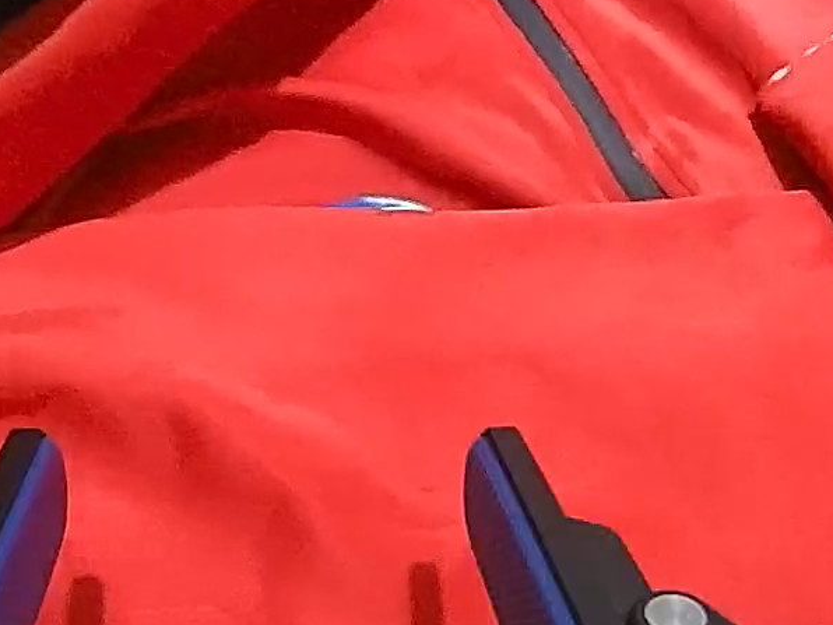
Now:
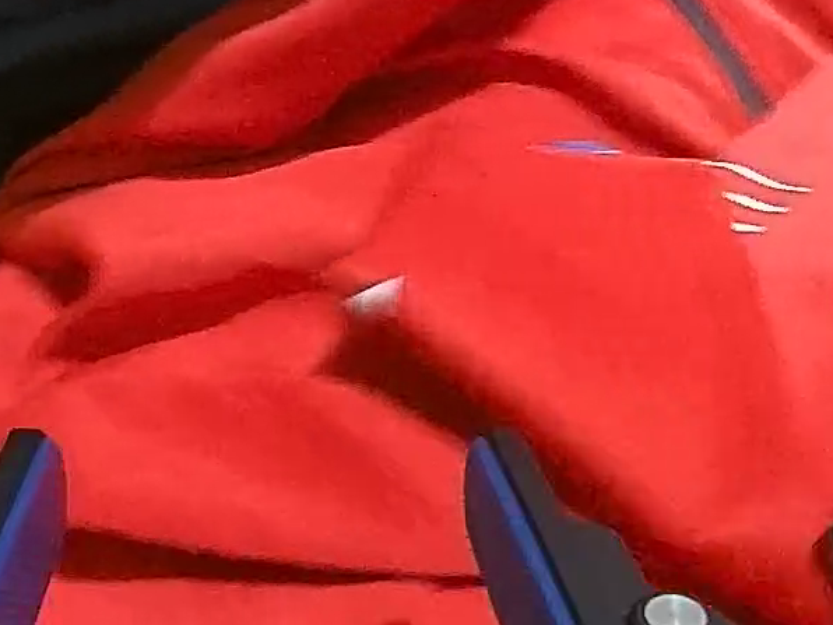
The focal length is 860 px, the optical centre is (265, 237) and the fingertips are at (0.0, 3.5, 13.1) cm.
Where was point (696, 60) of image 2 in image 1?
[528, 83]
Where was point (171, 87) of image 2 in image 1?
out of view
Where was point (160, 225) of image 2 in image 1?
out of view
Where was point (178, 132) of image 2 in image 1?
out of view
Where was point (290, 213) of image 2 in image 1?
[18, 304]
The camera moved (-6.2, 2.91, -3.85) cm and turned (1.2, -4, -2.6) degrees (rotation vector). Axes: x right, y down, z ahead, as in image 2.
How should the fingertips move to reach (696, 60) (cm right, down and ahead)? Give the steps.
Match in image 1: (528, 83)
Lens distortion: too large to triangulate
Depth by eye ≈ 30.2 cm
Right of the camera ≈ 16.9 cm
Down from the camera ≈ -6.9 cm
Offset = (right, down, depth) − fingertips = (16.9, -6.9, 30.2) − (0.0, 3.5, 13.1) = (16.9, -10.4, 17.1) cm
Between the fingers? no
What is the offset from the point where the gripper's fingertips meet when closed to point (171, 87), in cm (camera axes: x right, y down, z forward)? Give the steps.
Match in image 1: out of view, so can't triangulate
Depth by eye ≈ 28.3 cm
Right of the camera = (x − centre x) × depth ÷ focal length = (171 − 265) × 28.3 ÷ 860 = -3.1 cm
Down from the camera = (y − centre y) × depth ÷ focal length = (87 − 237) × 28.3 ÷ 860 = -4.9 cm
Offset = (right, down, depth) − fingertips = (-3.1, -4.9, 28.3) − (0.0, 3.5, 13.1) = (-3.1, -8.4, 15.2) cm
Between the fingers? no
